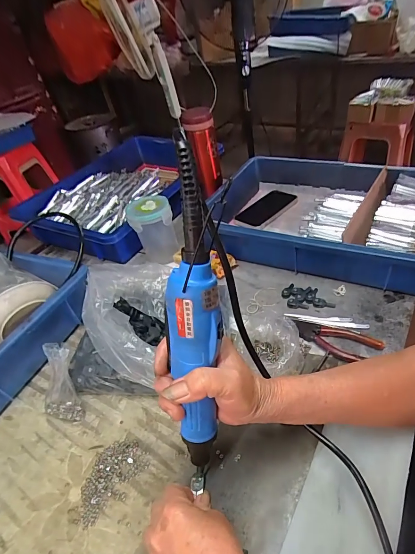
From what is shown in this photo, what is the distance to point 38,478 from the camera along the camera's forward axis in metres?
0.361

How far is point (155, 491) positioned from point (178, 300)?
0.242 meters

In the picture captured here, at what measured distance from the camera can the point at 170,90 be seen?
185.6cm

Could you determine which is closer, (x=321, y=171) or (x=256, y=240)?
(x=256, y=240)

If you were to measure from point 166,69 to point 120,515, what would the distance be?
1933 mm

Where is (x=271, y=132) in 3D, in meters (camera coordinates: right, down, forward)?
(0.435, -0.855, 2.204)

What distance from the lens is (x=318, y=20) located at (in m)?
1.609

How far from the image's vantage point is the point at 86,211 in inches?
28.25

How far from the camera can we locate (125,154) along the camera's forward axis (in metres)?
1.002

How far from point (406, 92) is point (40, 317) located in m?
1.517

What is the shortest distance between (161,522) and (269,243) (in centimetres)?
41.5

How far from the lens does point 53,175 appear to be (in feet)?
6.684

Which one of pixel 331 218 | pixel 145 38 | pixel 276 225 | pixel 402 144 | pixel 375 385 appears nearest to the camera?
pixel 375 385

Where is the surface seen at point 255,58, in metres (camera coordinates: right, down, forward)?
(0.259, -0.987, 1.752)

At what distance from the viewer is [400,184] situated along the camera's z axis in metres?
0.573

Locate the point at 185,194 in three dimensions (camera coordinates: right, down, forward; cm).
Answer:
(-1.0, -4.4, 20.9)

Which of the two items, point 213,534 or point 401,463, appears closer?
point 213,534

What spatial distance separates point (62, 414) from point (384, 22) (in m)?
1.690

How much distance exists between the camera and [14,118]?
1829 mm

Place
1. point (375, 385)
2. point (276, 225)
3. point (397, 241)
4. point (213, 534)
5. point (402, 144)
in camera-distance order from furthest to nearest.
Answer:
1. point (402, 144)
2. point (276, 225)
3. point (397, 241)
4. point (375, 385)
5. point (213, 534)

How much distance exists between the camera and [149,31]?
5.481 ft

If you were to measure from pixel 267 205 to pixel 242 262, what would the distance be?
18.7 cm

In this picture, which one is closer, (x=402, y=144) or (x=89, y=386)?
(x=89, y=386)
